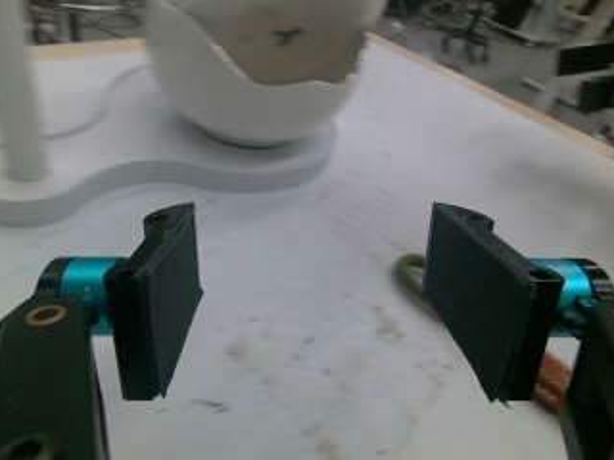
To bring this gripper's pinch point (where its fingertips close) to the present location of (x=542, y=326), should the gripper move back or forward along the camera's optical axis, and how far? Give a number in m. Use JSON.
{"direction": "back", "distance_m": 0.037}

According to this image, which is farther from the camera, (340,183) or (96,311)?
(340,183)

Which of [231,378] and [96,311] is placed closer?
[96,311]

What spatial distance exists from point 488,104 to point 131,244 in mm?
460

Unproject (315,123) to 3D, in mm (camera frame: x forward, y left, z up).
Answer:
(256, -5, 65)

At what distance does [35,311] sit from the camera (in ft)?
0.215

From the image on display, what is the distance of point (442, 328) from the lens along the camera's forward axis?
21.8 centimetres

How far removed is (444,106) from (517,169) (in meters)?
0.121

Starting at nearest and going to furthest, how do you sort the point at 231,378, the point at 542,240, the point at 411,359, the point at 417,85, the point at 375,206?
the point at 231,378 < the point at 411,359 < the point at 375,206 < the point at 542,240 < the point at 417,85

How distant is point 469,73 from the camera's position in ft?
9.455

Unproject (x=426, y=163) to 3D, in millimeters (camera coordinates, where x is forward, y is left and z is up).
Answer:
(353, -98, 55)

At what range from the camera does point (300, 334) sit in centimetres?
19.0

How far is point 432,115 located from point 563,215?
0.522ft

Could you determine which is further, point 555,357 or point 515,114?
point 515,114

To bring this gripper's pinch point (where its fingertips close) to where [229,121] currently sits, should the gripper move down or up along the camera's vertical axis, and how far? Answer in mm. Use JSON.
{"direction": "up", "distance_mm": 70}

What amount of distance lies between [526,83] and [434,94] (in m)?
3.047

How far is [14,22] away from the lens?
0.158 meters

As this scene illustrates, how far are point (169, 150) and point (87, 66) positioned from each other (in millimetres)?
151

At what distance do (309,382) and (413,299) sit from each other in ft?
0.268

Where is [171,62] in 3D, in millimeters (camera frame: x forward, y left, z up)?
(222, 74, 92)

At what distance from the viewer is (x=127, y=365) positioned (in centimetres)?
7.5

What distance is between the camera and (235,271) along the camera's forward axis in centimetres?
20.8

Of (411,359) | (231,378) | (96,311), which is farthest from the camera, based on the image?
(411,359)

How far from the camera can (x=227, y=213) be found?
23.9cm

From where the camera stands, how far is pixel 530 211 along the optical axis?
336 millimetres

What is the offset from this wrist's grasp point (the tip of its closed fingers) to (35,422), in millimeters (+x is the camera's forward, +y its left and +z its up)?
(-67, 33, -16)

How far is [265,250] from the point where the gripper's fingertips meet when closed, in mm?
114
